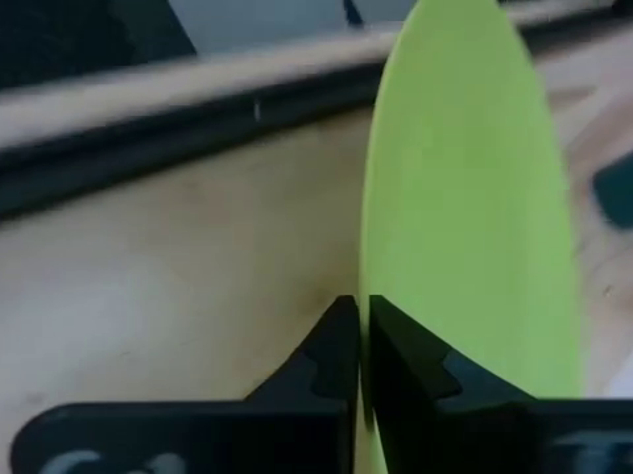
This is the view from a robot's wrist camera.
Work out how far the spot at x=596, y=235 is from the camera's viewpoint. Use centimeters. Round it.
Somewhere near 31 centimeters.
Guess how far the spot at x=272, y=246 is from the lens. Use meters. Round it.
That's 0.19 meters.
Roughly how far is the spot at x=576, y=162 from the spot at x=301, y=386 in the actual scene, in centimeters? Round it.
I get 34 centimeters.
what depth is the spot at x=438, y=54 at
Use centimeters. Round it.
Roughly 15 centimeters from the viewpoint.
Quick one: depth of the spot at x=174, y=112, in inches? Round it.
I'd estimate 7 inches.
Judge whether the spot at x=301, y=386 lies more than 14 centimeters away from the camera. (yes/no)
no
